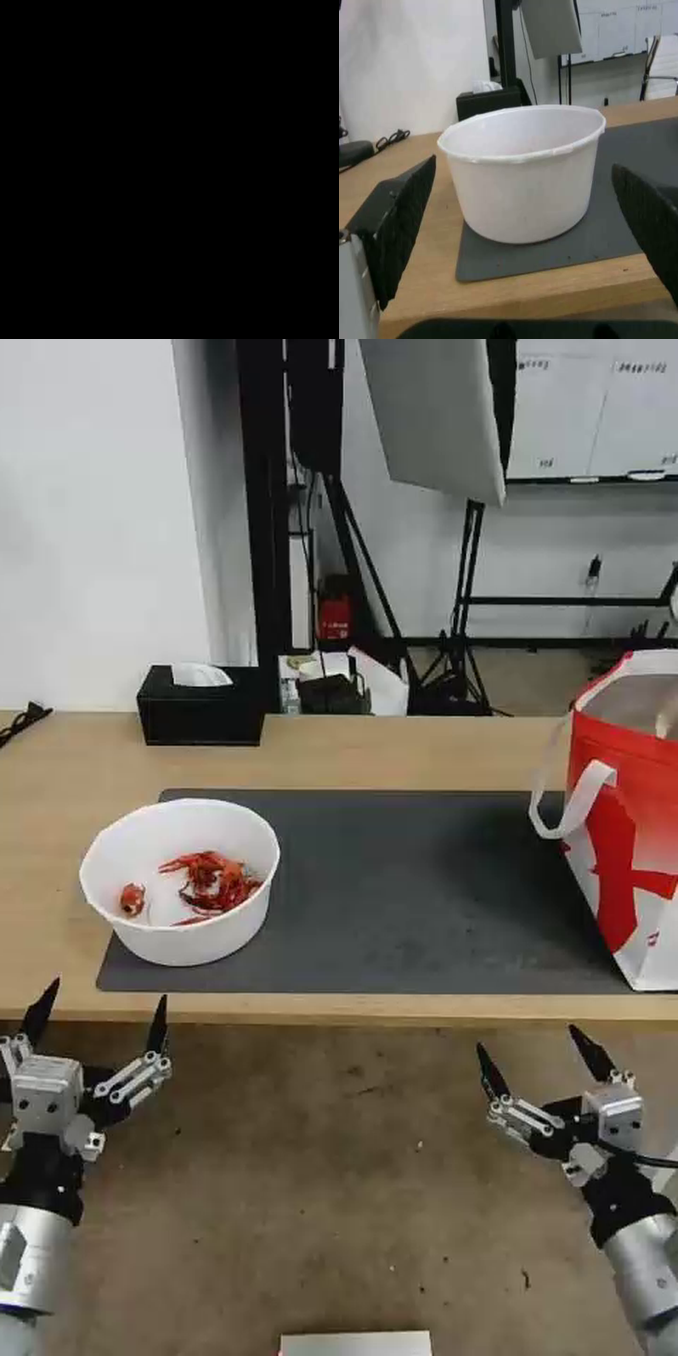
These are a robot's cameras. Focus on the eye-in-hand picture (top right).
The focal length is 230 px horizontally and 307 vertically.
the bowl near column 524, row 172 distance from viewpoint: 23 centimeters
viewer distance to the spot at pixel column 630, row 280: 22 centimeters
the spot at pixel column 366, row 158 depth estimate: 65 centimeters
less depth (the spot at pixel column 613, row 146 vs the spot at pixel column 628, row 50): the spot at pixel column 613, row 146
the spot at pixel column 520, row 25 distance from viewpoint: 280 centimeters
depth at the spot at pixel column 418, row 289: 24 centimeters
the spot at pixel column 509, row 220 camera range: 25 centimeters
